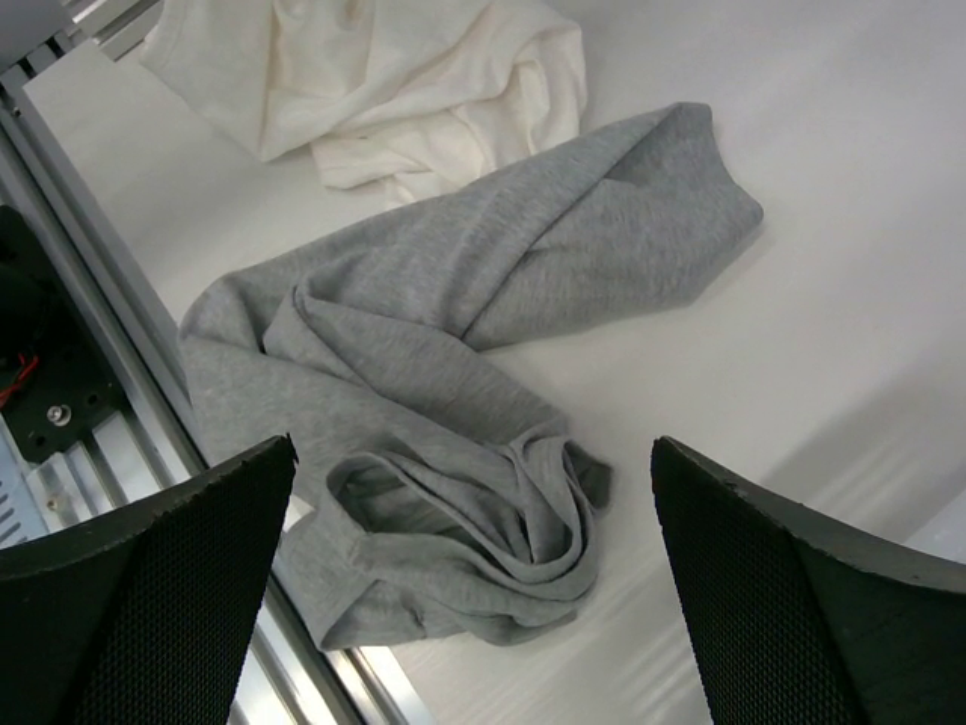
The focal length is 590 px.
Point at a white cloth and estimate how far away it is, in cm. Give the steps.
Position in the image: (420, 97)
Endpoints: (184, 100), (584, 100)
Apparent span = 584 - 184 = 400 px
Real span: about 25.7 cm
Depth = focal length * real span / apparent span = 590 * 25.7 / 400 = 37.9 cm
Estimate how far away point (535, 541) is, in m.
0.262
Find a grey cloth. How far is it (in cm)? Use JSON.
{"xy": [450, 490], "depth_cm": 27.7}
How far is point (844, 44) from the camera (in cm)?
36.7
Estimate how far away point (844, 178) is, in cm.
34.1
